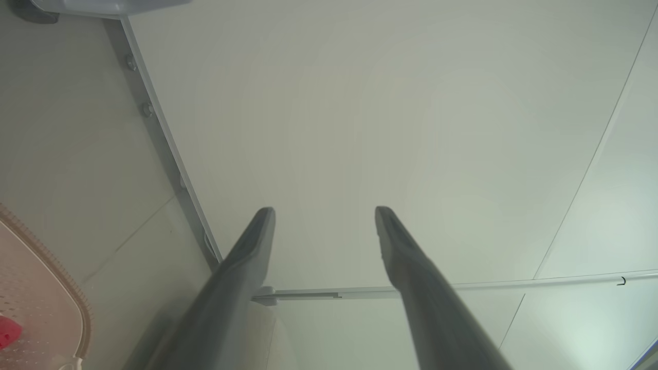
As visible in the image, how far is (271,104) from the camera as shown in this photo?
2.021ft

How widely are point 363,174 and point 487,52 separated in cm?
39.3

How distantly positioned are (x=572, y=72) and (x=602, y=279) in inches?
30.04

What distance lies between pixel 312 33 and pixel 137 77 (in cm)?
47.4

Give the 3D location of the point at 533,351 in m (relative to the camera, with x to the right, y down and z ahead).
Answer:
(0.877, 0.736, 1.014)

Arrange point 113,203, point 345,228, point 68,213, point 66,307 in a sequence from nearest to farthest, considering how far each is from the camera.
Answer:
1. point 66,307
2. point 68,213
3. point 113,203
4. point 345,228

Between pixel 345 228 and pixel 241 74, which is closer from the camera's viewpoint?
pixel 241 74

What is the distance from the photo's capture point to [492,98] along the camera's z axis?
1.826 ft

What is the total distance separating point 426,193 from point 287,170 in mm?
402

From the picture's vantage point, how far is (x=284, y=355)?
620mm

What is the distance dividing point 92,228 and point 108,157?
0.517ft

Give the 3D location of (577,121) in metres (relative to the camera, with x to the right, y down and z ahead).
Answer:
(0.587, -0.135, 0.562)

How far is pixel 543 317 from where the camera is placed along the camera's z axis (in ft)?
2.969

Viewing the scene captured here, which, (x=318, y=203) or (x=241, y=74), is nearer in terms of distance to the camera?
(x=241, y=74)

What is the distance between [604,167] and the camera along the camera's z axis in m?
0.617

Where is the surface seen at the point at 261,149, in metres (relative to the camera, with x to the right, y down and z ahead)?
(-0.177, -0.080, 0.688)

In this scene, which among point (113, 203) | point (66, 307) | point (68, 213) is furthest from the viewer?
point (113, 203)

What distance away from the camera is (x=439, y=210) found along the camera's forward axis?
0.746 m

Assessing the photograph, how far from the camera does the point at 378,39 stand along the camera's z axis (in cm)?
51.7

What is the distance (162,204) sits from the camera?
27.90 inches

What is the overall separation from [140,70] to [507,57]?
2.845 ft

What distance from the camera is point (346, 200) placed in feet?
2.490

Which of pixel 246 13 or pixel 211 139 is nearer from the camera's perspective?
pixel 246 13
